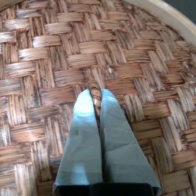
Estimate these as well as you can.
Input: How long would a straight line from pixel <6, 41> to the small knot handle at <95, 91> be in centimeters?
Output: 9.6 cm
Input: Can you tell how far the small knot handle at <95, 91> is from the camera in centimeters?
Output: 15.5 cm
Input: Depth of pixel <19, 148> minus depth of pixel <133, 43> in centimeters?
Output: -4.6 cm
